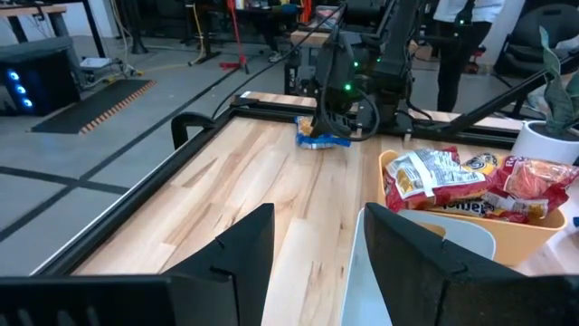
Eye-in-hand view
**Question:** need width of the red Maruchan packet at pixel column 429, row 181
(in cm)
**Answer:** Best guess: 9.8 centimeters.

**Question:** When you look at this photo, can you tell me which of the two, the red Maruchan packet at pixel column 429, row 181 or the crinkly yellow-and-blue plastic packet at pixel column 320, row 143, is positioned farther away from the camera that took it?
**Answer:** The crinkly yellow-and-blue plastic packet is the more distant one.

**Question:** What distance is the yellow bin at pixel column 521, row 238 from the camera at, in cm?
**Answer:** Roughly 33.8 centimeters from the viewpoint.

